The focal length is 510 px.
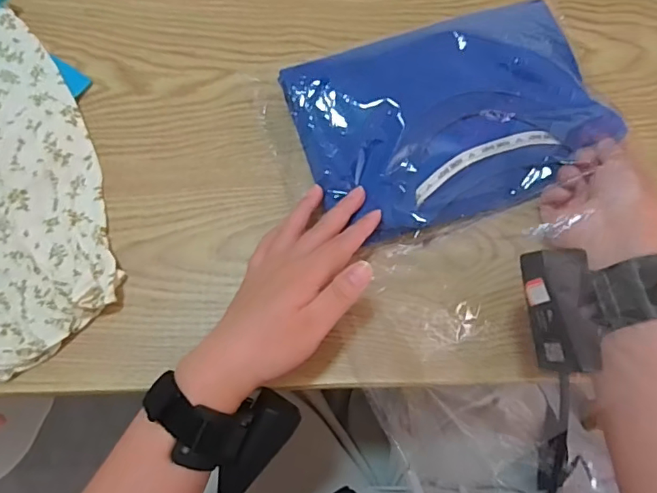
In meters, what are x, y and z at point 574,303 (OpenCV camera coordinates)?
(0.136, 0.032, 0.283)

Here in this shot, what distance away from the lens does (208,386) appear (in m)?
0.30

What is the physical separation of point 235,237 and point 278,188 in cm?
5.3

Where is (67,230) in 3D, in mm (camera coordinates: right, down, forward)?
(-204, -12, 396)

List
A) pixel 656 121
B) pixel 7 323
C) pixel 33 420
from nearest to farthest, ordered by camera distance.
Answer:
pixel 7 323, pixel 656 121, pixel 33 420

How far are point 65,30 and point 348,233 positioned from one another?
13.16 inches

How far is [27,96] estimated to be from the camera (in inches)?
16.87

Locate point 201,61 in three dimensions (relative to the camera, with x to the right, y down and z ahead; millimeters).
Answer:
(-116, -168, 462)

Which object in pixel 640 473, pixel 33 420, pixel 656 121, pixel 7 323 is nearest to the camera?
pixel 640 473

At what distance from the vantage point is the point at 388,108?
383 mm

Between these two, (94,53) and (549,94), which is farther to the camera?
(94,53)

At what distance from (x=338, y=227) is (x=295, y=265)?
0.160 ft

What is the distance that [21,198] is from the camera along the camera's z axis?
1.314 ft

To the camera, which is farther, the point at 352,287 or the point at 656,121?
the point at 656,121

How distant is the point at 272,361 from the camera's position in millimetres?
311

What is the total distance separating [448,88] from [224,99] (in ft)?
0.63

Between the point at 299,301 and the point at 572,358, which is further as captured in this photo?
the point at 299,301

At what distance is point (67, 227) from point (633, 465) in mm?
413

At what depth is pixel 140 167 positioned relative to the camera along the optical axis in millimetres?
419

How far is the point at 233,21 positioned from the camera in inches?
18.81

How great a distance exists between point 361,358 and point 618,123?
0.848 ft

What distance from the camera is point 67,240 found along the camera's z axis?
0.39m

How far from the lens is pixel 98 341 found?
1.223 feet
